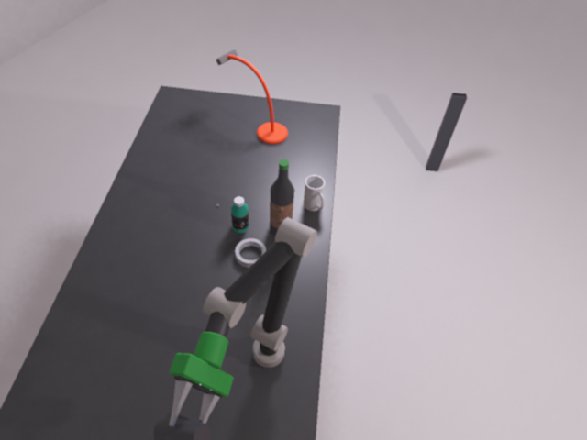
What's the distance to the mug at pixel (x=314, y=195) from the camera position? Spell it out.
One hundred sixty-one centimetres.
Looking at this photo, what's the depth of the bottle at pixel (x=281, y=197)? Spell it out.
One hundred forty-five centimetres.
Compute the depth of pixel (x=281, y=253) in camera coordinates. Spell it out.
One hundred five centimetres.
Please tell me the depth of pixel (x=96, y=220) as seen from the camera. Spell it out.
One hundred fifty-nine centimetres.
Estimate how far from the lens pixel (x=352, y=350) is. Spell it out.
Two hundred thirty-two centimetres.
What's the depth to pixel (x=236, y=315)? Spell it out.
One hundred seven centimetres.
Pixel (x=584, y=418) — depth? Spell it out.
Two hundred seventeen centimetres.
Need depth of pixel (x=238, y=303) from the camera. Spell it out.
One hundred six centimetres.
